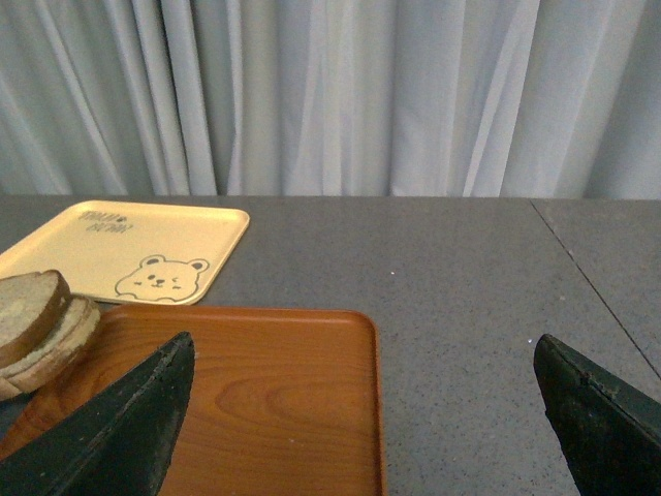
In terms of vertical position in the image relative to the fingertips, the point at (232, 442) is further down.
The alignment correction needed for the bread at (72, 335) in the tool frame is 0.225 metres left and 0.161 metres down.
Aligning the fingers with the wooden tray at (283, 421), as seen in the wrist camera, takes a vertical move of 0.225 metres down.
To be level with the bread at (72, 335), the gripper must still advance 0.185 metres.
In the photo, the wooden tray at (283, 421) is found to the left of the gripper.
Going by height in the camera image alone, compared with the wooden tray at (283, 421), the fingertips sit higher.
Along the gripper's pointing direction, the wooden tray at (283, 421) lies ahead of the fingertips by 0.151 metres.
